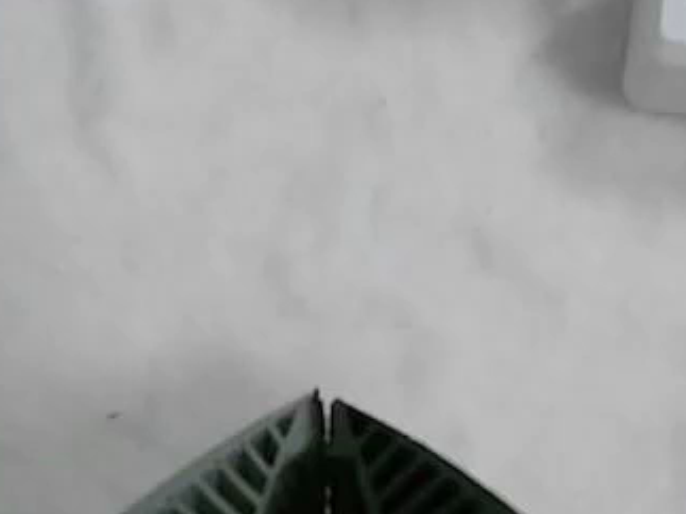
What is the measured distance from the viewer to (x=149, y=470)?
0.460 feet

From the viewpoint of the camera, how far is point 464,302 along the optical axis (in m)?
0.14

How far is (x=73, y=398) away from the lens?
5.65 inches

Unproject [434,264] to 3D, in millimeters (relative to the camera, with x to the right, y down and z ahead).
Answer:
(13, 1, 139)

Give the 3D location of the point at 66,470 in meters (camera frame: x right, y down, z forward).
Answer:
(-0.040, 0.031, 0.142)

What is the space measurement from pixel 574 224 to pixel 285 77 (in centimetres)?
4.9

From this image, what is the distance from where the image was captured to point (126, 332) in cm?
14.4

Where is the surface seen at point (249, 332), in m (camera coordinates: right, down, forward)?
(-0.014, 0.011, 0.142)

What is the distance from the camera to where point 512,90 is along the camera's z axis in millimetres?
142

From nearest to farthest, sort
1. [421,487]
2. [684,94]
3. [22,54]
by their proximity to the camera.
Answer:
[421,487] → [684,94] → [22,54]

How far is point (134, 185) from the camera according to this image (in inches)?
5.82

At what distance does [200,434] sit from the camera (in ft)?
0.46

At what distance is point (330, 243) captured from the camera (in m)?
0.14

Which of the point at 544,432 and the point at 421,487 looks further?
the point at 544,432

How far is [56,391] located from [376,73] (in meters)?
0.07

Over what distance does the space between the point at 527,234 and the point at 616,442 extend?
32mm

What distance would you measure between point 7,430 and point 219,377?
3.2cm

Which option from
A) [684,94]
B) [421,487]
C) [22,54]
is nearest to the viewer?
[421,487]

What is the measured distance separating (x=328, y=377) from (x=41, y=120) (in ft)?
0.20

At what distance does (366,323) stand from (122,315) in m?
0.04

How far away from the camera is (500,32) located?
0.470ft

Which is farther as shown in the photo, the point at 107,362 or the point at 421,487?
the point at 107,362
